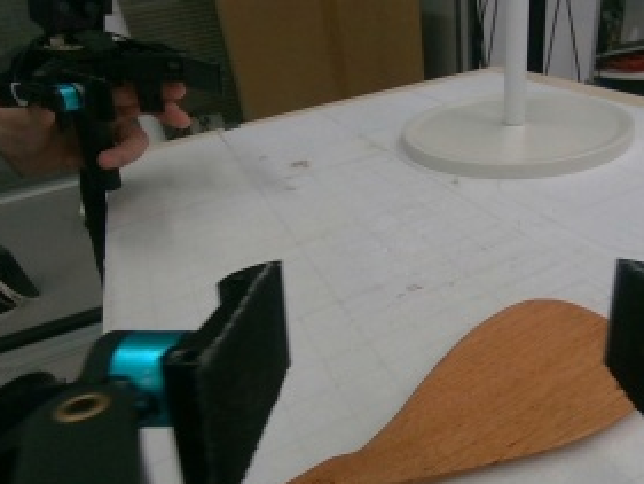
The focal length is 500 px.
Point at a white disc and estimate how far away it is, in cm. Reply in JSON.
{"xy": [574, 134], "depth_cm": 42.4}
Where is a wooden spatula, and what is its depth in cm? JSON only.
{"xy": [519, 393], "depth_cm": 19.6}
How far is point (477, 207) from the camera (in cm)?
35.3
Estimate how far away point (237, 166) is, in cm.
48.4
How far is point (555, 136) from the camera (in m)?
0.425
